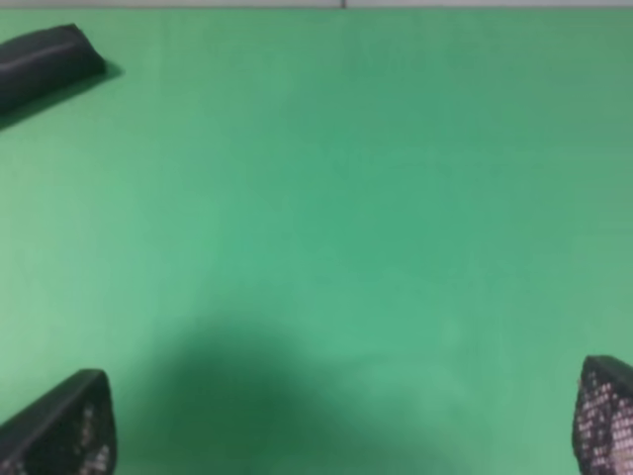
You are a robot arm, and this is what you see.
the point at (572, 340) range from camera = 40.9 cm.
the point at (39, 271) depth = 47.1 cm.
the point at (6, 183) depth value = 51.1 cm.
the point at (527, 48) depth = 52.4 cm.
range to the point at (375, 99) = 51.7 cm.
